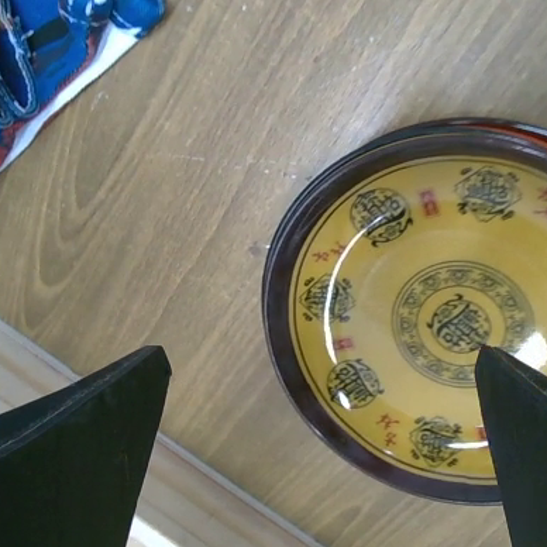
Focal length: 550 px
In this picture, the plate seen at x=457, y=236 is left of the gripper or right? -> Right
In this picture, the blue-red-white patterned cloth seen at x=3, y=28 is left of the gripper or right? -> Left
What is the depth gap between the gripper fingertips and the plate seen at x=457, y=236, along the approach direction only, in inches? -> 2.6 inches
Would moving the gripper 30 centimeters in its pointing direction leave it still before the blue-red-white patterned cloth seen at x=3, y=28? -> No
